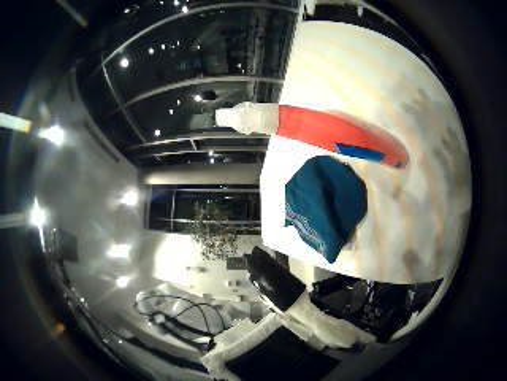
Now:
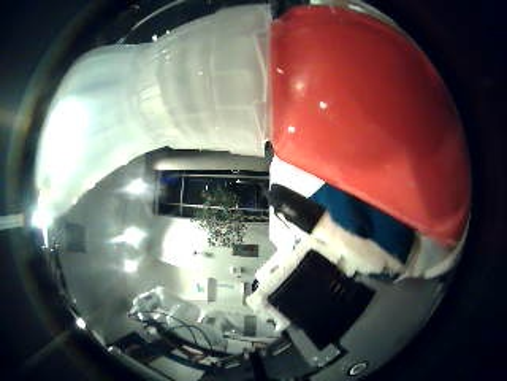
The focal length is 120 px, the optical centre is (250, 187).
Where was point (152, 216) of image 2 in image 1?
[144, 231]
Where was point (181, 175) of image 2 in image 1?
[171, 189]
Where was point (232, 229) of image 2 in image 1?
[224, 241]
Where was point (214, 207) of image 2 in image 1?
[205, 221]
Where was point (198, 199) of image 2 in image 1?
[190, 213]
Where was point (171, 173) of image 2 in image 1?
[161, 188]
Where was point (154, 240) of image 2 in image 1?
[146, 255]
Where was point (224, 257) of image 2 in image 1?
[218, 271]
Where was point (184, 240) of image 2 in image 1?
[176, 255]
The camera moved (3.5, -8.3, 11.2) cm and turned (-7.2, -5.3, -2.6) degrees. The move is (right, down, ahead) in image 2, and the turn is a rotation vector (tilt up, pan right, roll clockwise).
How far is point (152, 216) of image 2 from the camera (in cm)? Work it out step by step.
Match in image 1: (144, 231)
Lens distortion: too large to triangulate
Depth ≈ 338.9 cm
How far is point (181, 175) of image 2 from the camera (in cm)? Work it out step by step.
Match in image 1: (171, 189)
Lens distortion: too large to triangulate
Depth ≈ 381.0 cm
